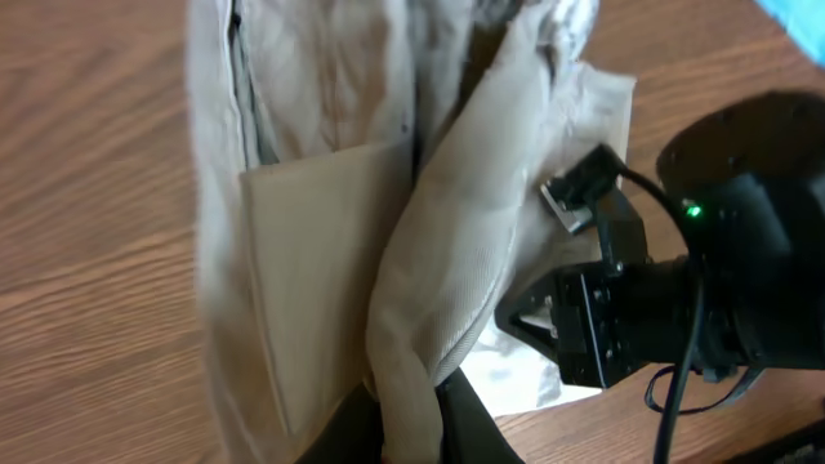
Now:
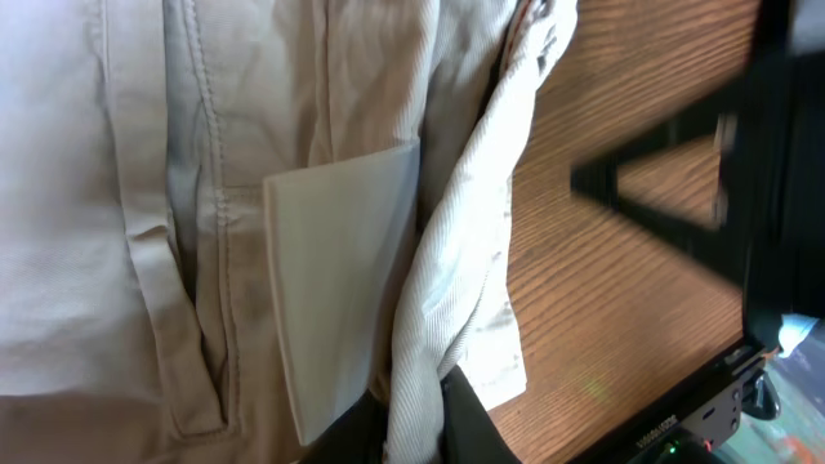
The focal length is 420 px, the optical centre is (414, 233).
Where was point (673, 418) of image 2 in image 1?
[810, 446]
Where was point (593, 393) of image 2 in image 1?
[718, 412]
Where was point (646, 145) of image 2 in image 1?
moved
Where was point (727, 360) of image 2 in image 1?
out of view
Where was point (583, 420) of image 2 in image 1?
[709, 435]
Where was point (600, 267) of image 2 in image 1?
hidden
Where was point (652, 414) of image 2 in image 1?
[786, 446]
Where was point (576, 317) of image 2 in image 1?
hidden
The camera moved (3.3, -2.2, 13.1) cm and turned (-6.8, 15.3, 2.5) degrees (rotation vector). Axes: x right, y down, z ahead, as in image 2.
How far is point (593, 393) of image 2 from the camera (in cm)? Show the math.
In image 1: (718, 412)
Lens distortion: small
With the camera's turn undone = (718, 412) rotated by (6.8, -15.3, -2.5) degrees = (569, 327)
Disparity in y = 327 - 393 = -66 px
Pixels from centre = 327 - 233 = 94 px
Depth = (focal length · move down - pixels from centre · move ahead) / disparity = (420 · (-2.2) - 94 · 13.1) / (-66) = (-924 - 1231.4) / (-66) = -2155.4 / (-66) = 32.7 cm
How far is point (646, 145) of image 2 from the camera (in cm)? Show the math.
In image 1: it moved, so can't triangulate
Estimated depth ≈ 14.8 cm
